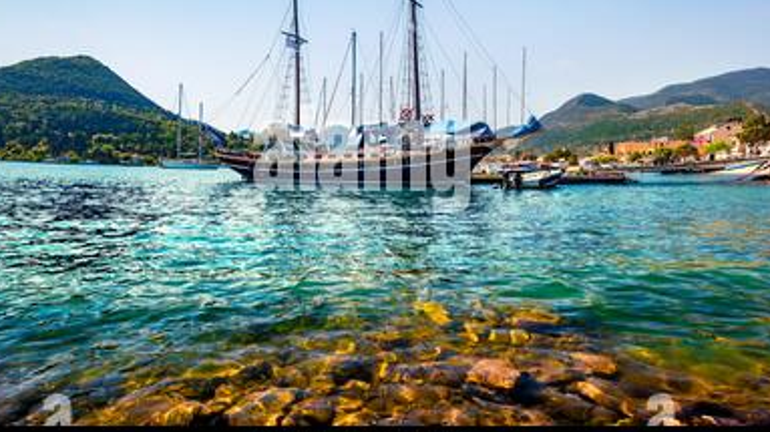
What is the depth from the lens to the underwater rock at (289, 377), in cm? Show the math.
Edge pixels: (276, 375), (307, 378)
Physical size parallel to the image plane ≈ 37.8 cm
Size in pixels = √((307 − 276)² + (378 − 375)²) = 31 px
Focal length ≈ 420 px
Depth = focal length × physical size / size in pixels = 420 × 37.8 / 31 = 512.1 cm
